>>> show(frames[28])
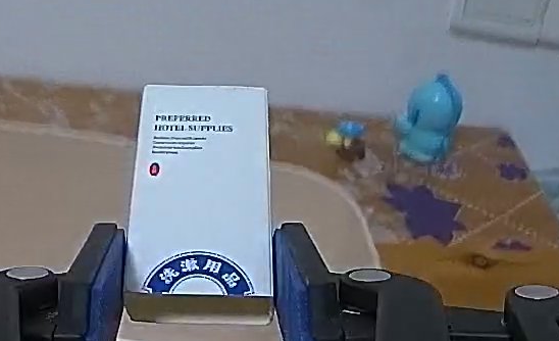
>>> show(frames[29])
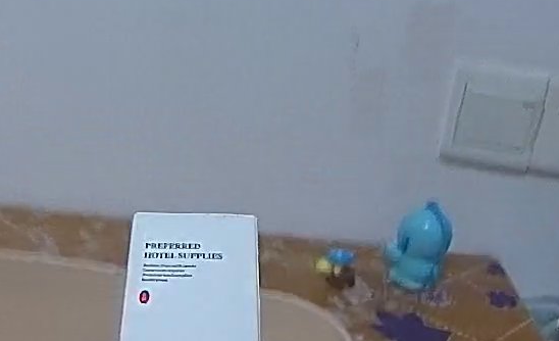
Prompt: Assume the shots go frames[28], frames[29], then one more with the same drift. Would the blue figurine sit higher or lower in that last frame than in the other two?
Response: Lower.

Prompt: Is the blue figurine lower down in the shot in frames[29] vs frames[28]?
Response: Yes.

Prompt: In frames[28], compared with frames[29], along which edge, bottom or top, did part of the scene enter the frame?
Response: Bottom.

